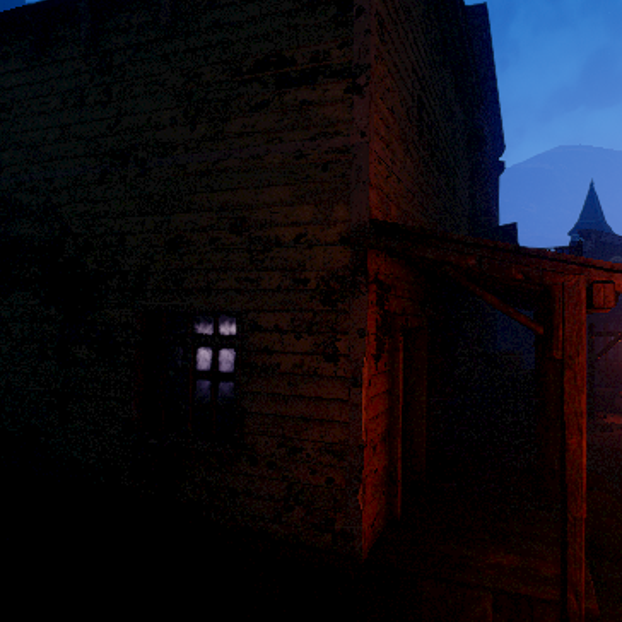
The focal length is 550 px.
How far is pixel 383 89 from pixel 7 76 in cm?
509

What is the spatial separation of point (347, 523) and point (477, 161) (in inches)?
616

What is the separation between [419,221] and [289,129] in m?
2.96

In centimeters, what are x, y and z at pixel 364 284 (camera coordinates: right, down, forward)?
(51, -27, 527)

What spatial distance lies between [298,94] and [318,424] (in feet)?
11.0

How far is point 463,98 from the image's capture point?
12598mm

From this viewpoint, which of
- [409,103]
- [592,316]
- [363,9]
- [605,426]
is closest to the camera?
[363,9]

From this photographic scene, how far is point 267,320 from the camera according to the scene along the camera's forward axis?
5648 millimetres

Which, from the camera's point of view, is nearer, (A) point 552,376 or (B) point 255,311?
(B) point 255,311

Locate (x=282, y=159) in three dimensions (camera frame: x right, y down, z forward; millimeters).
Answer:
(-293, -1579, 5616)

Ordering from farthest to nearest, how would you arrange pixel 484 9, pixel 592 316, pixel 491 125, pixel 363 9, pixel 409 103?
pixel 592 316 > pixel 491 125 > pixel 484 9 > pixel 409 103 > pixel 363 9

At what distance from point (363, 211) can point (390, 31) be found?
238 cm

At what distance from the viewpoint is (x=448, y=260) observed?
15.9ft

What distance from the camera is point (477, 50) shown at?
1735 cm

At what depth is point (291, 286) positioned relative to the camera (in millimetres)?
5550

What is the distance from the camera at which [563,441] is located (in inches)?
179

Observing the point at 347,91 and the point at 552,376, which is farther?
the point at 552,376

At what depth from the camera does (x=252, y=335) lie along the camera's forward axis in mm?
5712

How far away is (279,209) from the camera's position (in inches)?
222

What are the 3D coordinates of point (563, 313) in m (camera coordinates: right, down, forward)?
(2.04, 0.01, 4.52)

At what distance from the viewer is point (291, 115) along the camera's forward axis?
560cm

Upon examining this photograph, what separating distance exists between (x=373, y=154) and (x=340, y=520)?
3570 mm
